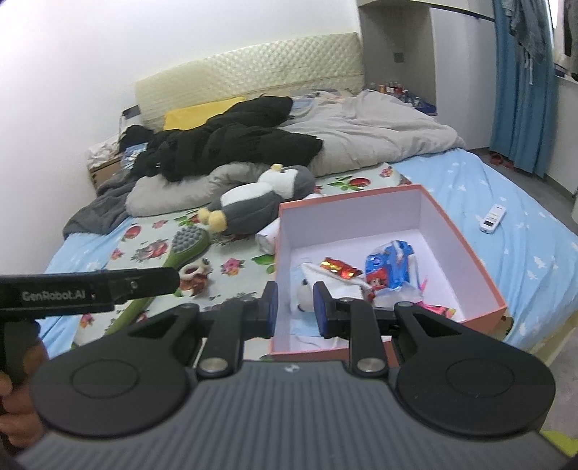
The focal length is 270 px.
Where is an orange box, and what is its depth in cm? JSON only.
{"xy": [439, 259], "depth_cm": 47.3}
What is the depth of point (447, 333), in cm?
7.4
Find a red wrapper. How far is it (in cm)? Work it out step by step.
Location: (339, 266)
Opposite edges: (323, 260), (356, 276)
Size in pixels = √((356 - 323)² + (276 - 260)²) = 37 px
True size ≈ 6.2 cm
Distance = focal length × true size / size in pixels = 270 × 6.2 / 37 = 45.2 cm
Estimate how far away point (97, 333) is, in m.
0.448
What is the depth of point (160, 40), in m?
1.580
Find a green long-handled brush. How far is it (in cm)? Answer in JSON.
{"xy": [183, 246], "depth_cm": 62.6}
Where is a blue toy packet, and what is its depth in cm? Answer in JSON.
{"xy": [392, 261], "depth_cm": 42.8}
